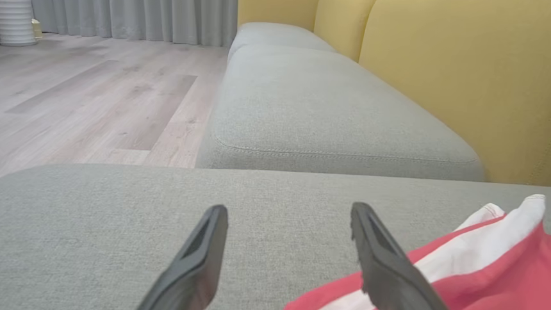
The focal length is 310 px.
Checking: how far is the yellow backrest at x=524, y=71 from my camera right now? 58.9 cm
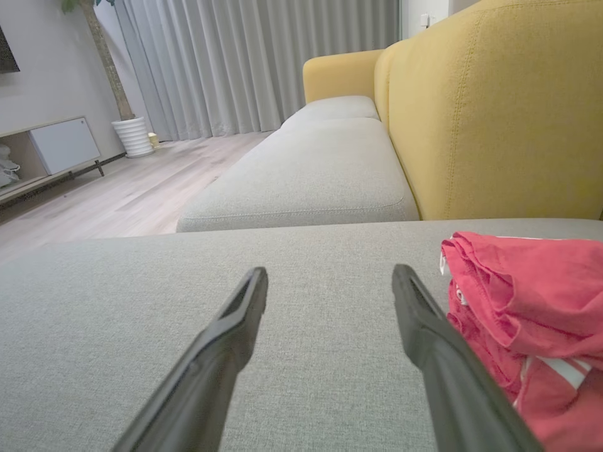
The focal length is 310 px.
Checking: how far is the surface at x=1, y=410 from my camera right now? 26.2 cm
